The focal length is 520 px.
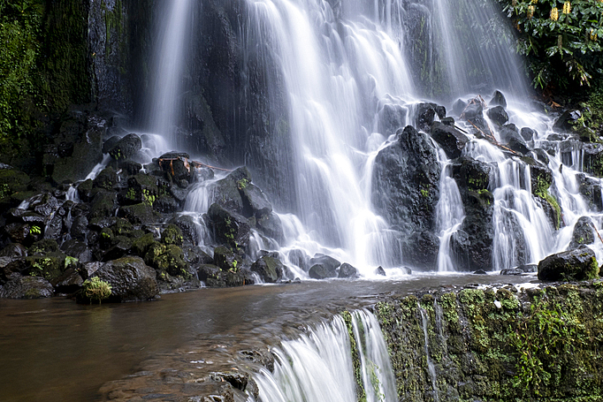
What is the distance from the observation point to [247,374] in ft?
11.3

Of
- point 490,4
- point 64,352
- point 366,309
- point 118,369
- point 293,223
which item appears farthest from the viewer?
point 490,4

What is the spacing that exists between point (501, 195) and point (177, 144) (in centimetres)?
811

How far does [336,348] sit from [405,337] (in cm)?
107

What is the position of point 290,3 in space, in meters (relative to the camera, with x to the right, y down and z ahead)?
(-0.27, -5.42, 14.45)

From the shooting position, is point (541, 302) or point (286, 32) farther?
point (286, 32)

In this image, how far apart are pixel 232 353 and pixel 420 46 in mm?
14415

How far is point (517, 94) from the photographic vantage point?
50.8ft

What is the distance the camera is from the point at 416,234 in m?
10.2

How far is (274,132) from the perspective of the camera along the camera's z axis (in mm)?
12786

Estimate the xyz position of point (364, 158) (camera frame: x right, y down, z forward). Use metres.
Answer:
(1.49, -0.99, 12.04)

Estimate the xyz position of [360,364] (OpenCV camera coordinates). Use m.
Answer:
(0.58, 1.62, 5.02)

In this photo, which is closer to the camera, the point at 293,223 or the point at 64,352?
the point at 64,352

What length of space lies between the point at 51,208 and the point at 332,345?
7.34 meters

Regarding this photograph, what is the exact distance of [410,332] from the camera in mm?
5526

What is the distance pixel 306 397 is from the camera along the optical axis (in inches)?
154

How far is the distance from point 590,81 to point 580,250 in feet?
31.5

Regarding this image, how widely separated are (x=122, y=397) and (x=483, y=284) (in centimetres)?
528

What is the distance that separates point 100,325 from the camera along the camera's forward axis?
5.46 metres

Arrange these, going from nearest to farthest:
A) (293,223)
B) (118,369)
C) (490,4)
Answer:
(118,369)
(293,223)
(490,4)

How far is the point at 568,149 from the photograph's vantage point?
1165 centimetres

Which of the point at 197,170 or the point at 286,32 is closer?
the point at 197,170

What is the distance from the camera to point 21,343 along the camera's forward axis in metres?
4.83
